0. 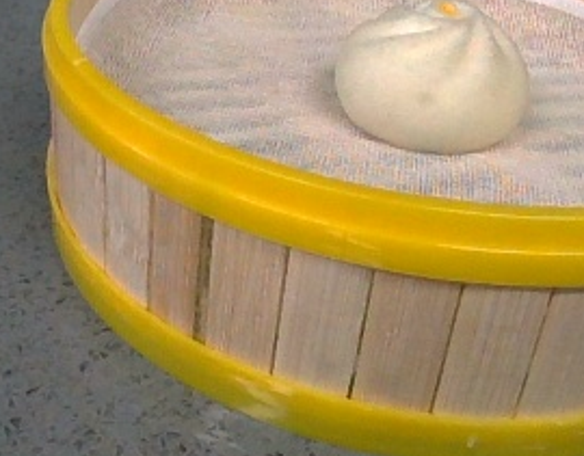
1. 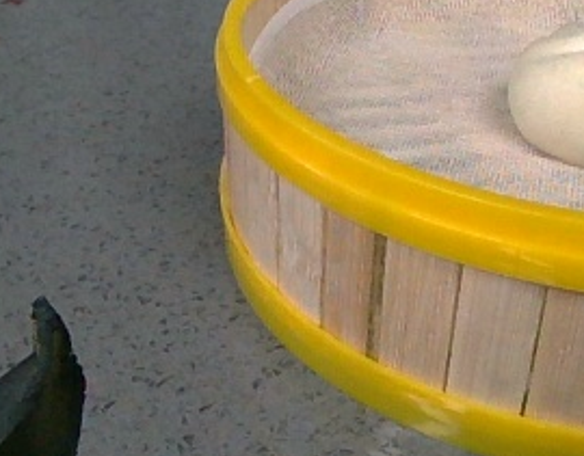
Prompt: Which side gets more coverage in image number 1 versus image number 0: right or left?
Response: left

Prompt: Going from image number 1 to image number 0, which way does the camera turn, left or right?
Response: right

